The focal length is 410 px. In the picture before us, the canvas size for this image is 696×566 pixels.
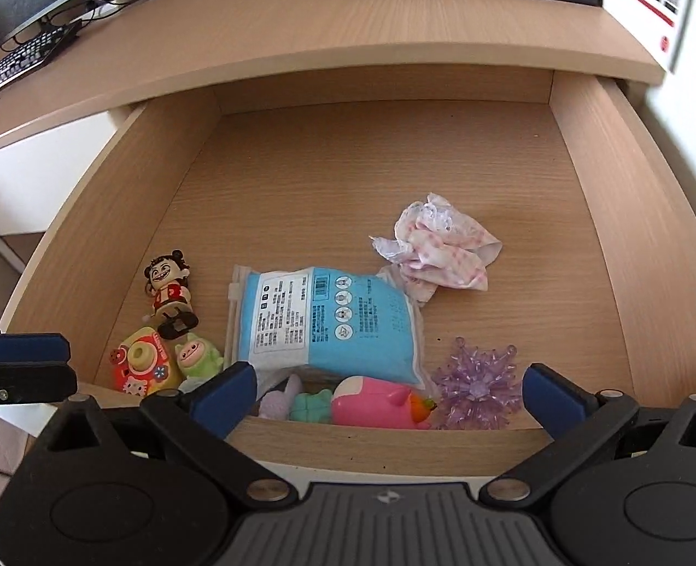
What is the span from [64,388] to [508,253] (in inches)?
11.26

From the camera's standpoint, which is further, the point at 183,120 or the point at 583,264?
the point at 183,120

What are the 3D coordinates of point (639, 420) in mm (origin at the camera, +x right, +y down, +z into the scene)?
(67, 32, 73)

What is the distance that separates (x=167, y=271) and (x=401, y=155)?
220mm

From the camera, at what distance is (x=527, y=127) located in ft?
1.141

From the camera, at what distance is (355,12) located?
0.903 feet

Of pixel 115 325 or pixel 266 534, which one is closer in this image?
pixel 266 534

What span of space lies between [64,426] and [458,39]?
27.5 centimetres

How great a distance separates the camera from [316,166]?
356 mm

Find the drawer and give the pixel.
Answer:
(126, 210)

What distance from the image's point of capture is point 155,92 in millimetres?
276

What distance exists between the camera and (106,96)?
0.284m

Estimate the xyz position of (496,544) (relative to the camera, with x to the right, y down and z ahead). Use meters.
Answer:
(0.019, 0.036, 0.045)

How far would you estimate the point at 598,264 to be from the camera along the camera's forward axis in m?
0.254

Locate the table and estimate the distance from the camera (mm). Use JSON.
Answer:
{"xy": [301, 24], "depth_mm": 277}

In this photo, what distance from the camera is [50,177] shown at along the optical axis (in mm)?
360

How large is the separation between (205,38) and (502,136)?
292 mm

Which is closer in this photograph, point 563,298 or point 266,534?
point 266,534

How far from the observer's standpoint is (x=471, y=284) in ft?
0.828
